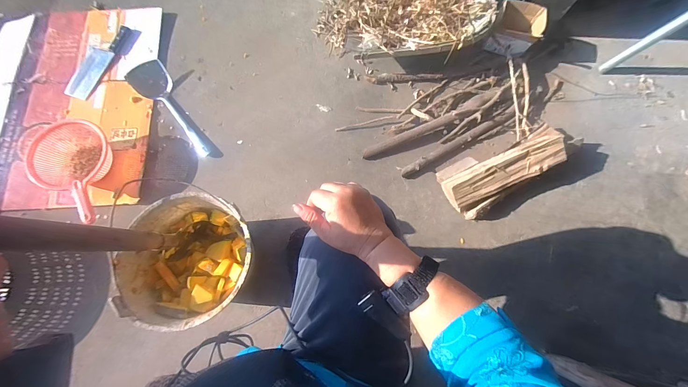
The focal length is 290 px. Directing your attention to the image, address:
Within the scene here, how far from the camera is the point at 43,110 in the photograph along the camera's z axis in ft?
2.92

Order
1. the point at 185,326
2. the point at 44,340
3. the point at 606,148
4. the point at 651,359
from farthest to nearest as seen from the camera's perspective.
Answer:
1. the point at 606,148
2. the point at 651,359
3. the point at 185,326
4. the point at 44,340

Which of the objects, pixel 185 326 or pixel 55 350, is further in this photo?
pixel 185 326

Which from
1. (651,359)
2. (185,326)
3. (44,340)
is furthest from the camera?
(651,359)

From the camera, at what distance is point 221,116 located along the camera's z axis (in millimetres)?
914

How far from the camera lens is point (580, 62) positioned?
3.377ft

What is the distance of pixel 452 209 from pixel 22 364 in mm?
846

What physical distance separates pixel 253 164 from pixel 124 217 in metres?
0.36

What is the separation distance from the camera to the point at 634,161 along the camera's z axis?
36.89 inches

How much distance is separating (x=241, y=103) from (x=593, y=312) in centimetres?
120.2

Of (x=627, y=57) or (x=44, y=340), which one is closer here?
(x=44, y=340)

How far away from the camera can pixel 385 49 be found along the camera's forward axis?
85.6cm

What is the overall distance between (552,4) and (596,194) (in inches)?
26.92

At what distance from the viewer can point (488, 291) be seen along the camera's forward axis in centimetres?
80.4

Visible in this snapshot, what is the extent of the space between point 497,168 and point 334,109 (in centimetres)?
51.3

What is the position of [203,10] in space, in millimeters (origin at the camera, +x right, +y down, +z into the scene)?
(-502, -652, 1031)

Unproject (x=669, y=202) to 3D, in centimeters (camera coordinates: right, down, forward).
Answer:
(101.5, 2.7, 90.0)

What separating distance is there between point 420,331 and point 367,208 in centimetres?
15.6

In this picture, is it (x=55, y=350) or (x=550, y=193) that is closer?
(x=55, y=350)

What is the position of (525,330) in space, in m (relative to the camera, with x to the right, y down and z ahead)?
(0.494, 0.374, 0.787)

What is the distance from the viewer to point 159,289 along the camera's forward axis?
0.65 meters

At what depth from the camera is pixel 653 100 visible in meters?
1.01

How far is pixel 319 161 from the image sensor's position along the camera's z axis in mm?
875
